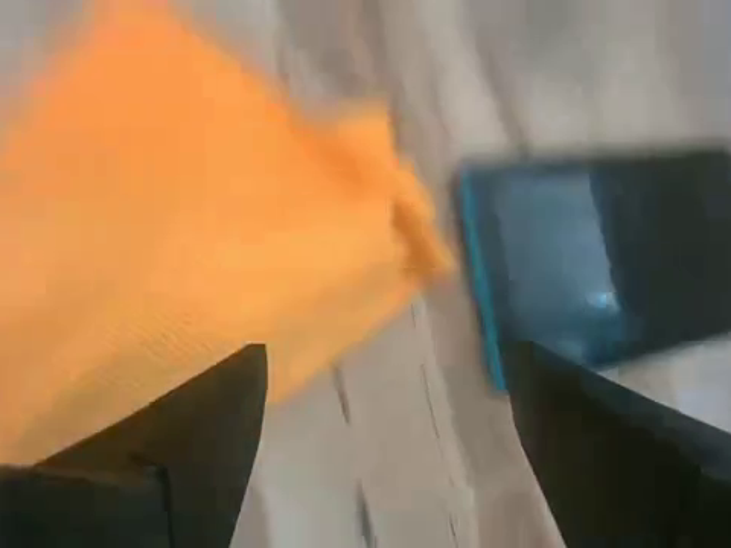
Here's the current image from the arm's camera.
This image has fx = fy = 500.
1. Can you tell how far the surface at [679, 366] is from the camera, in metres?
around 0.287 metres
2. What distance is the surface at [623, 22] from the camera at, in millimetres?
around 311 millimetres
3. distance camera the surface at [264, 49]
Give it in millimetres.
around 224 millimetres
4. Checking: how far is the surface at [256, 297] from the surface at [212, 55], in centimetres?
around 10.7 centimetres
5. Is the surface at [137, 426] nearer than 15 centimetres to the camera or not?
yes
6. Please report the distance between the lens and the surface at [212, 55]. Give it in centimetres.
around 20.8 centimetres
